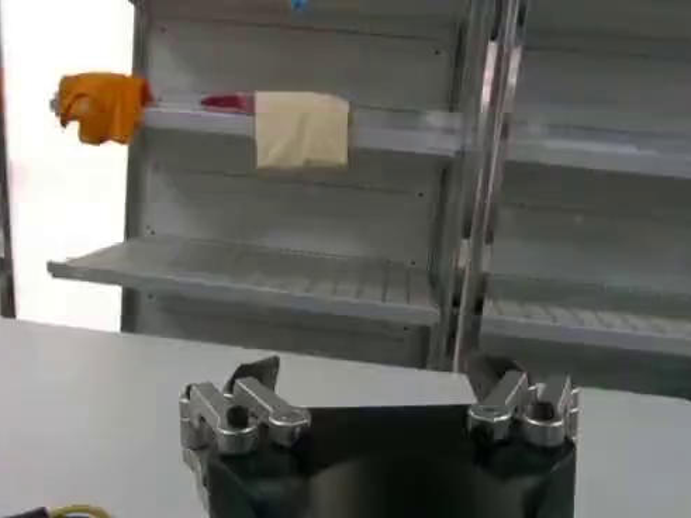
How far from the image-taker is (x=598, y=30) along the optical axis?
1.133 m

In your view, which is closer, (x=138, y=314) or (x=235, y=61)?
(x=235, y=61)

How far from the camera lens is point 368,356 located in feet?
4.564

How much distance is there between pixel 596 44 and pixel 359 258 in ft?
2.782

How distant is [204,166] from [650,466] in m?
1.275

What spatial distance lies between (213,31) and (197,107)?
304 mm

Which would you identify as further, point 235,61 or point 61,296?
point 61,296

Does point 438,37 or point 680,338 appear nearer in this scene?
point 680,338

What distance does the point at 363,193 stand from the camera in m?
1.337

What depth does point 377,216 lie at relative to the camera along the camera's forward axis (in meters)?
1.344

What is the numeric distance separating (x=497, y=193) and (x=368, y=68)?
2.123 ft

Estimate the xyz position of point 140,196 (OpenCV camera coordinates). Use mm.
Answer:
(-611, -186, 1414)

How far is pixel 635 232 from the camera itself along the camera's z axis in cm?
125.5

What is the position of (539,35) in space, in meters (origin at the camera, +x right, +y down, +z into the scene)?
(0.507, -0.581, 1.199)

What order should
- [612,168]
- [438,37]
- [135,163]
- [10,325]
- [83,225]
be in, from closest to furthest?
[10,325], [612,168], [438,37], [135,163], [83,225]

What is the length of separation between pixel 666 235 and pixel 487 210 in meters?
0.753

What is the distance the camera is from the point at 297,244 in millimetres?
1389

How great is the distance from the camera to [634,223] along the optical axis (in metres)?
1.251

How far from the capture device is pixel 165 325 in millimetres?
1458

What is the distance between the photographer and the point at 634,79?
1197 mm

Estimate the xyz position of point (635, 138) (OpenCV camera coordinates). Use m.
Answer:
(0.778, -0.322, 1.217)

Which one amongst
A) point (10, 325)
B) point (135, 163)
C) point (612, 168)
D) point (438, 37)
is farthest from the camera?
point (135, 163)

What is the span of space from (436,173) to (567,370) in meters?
0.687
